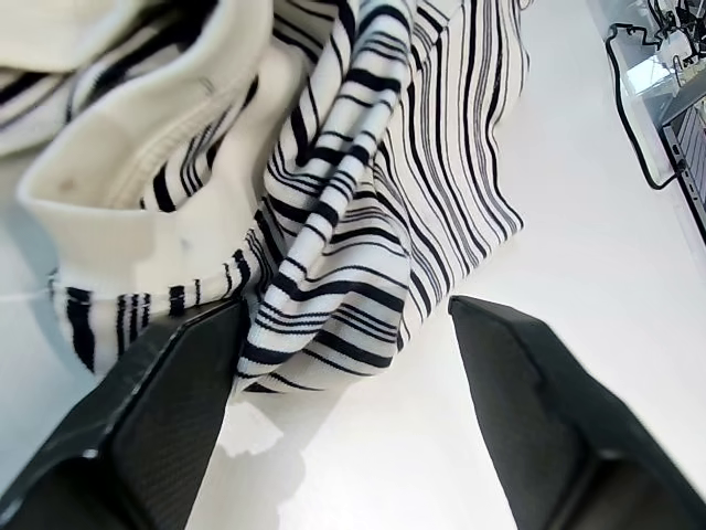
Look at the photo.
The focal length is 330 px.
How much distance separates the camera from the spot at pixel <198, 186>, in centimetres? 8.8 centimetres
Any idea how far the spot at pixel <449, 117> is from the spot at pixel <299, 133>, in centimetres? 9.8 centimetres
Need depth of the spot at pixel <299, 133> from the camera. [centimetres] 9.1 centimetres
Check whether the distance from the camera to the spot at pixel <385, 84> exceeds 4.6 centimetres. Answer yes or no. Yes
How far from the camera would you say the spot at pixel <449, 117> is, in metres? 0.158 metres
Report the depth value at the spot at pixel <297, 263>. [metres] 0.081 metres
